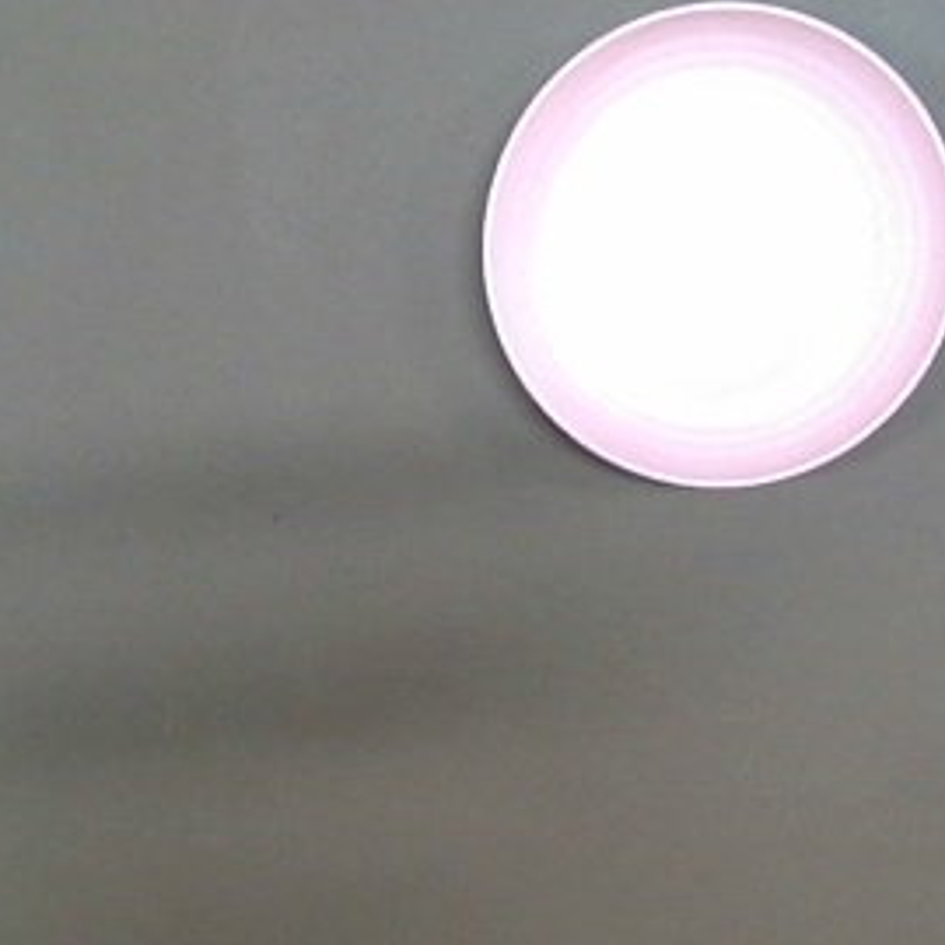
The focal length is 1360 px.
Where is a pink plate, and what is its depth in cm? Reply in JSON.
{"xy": [726, 243], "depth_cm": 56.9}
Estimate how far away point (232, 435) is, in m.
0.600
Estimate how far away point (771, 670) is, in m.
0.611
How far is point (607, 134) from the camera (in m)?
0.561
